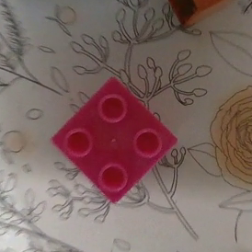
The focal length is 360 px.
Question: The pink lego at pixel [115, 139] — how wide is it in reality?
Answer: 3.1 centimeters

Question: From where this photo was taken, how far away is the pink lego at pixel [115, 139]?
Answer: 12.1 centimeters

